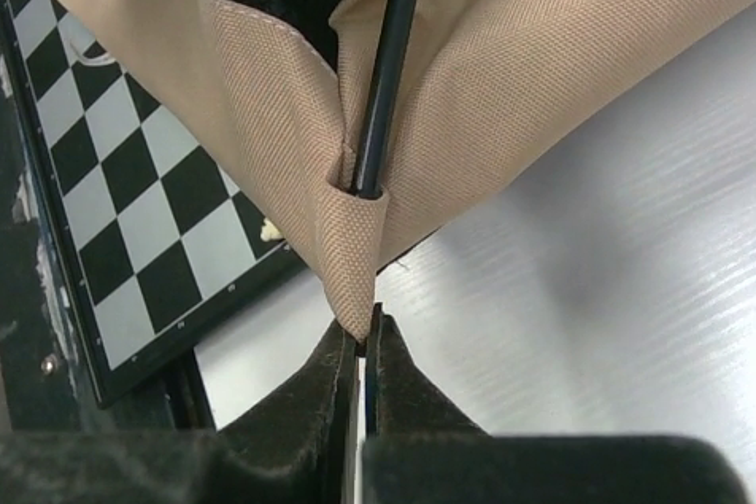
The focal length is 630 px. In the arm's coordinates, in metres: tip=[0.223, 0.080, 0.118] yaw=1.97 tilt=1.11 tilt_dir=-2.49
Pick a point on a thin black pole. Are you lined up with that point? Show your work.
Thin black pole: pixel (399, 13)
Spot straight below the gripper: (500, 342)
Offset right in the picture ≈ 0.022 m (as if seen from straight overhead; perspective puts the point's pixel left of the landing spot)
Offset up in the picture ≈ 0.062 m
Picture right, in the arm's axes = (cos(yaw), sin(yaw)) = (cos(1.97), sin(1.97)) = (-0.389, 0.921)
Picture up, in the arm's axes = (-sin(yaw), cos(yaw)) = (-0.921, -0.389)
Move = offset right × picture right + offset up × picture up = 0.022 × (-0.389, 0.921) + 0.062 × (-0.921, -0.389) = (-0.066, -0.004) m
Target = tip + move = (0.223, 0.080) + (-0.066, -0.004) = (0.157, 0.076) m
Distance to move = √((-0.066)² + (-0.004)²) = 0.066 m
Lined up (within 0.02 m)? 0.066 ≥ 0.02, so no
